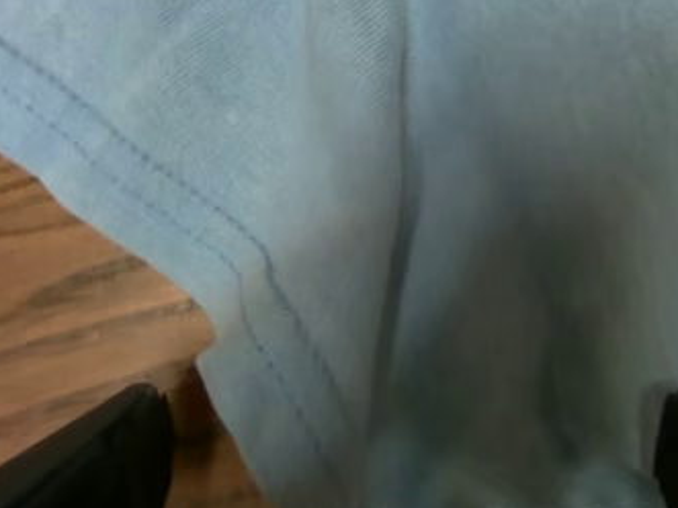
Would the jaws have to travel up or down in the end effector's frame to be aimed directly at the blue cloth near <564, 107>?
Up.
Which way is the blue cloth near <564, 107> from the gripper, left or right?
Right.
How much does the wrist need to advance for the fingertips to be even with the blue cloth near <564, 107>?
Around 35 mm.
